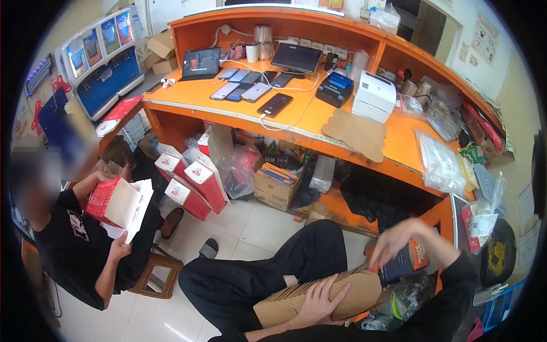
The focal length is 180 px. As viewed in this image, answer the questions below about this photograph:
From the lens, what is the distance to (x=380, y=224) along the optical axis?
3.759 feet

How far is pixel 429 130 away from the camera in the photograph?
2.436ft

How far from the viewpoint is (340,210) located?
1204 mm

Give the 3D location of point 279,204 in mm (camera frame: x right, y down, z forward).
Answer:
(8, 194, 1100)

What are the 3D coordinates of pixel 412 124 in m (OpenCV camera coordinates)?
(0.752, -0.275, 0.739)

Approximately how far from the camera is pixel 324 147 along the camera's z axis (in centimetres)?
63.1

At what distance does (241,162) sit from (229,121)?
0.47 meters

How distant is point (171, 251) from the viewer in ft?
3.54

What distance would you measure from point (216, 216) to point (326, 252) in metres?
1.05

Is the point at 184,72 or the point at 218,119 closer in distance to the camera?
the point at 218,119

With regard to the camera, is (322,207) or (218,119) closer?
(218,119)

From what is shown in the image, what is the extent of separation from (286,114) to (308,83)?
33.8 cm

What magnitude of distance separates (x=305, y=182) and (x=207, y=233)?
846 millimetres

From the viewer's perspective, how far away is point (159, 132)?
1025 millimetres

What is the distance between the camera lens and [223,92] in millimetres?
735

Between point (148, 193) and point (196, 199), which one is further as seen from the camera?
point (196, 199)

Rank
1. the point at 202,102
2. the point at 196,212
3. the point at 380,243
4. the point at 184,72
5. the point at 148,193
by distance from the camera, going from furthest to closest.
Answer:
the point at 196,212
the point at 184,72
the point at 202,102
the point at 148,193
the point at 380,243

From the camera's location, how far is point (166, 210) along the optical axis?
1318mm

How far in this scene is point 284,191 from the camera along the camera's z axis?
38.96 inches

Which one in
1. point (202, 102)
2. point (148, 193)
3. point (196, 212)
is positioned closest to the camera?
point (148, 193)

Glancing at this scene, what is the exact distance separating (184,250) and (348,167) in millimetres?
1433

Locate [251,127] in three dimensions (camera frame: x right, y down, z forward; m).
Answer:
(-0.108, -0.186, 0.695)

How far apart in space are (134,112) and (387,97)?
4.477 ft
